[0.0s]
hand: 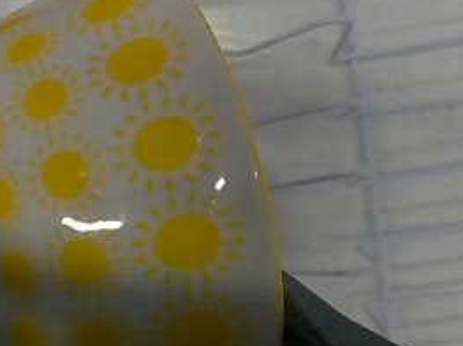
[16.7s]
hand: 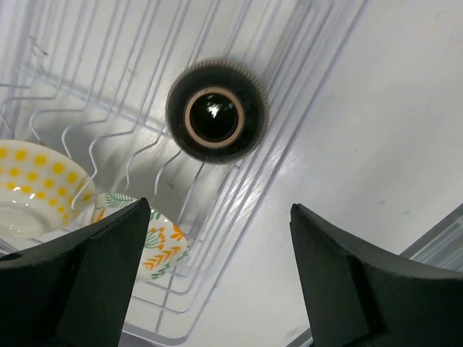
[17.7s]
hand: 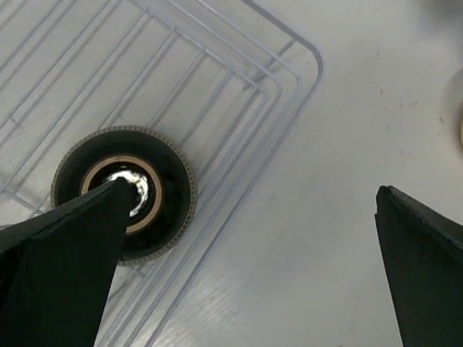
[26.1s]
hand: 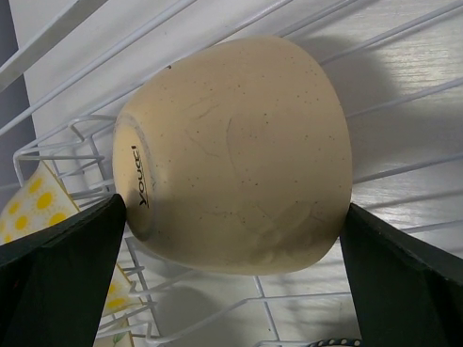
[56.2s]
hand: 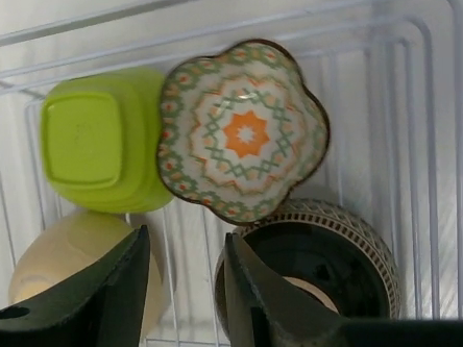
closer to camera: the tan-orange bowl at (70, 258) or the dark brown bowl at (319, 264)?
The dark brown bowl.
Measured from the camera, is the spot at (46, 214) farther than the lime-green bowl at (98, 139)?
Yes.
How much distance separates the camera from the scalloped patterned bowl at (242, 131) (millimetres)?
225 mm.
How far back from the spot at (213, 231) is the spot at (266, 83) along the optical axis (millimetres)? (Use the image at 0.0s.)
247 mm.
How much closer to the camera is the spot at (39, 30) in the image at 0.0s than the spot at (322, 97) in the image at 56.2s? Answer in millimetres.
155 mm.
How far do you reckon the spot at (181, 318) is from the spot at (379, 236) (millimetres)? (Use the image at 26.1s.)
252 mm.
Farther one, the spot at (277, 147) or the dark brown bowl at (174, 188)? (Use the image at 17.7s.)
The spot at (277, 147).
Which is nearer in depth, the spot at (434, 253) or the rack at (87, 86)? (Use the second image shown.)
The rack at (87, 86).
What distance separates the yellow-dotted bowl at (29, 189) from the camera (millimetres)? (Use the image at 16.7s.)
261 mm.
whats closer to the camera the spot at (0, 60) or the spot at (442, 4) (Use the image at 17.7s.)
The spot at (0, 60).
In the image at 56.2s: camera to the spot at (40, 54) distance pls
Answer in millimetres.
324 mm.
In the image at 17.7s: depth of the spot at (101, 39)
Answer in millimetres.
389 mm.
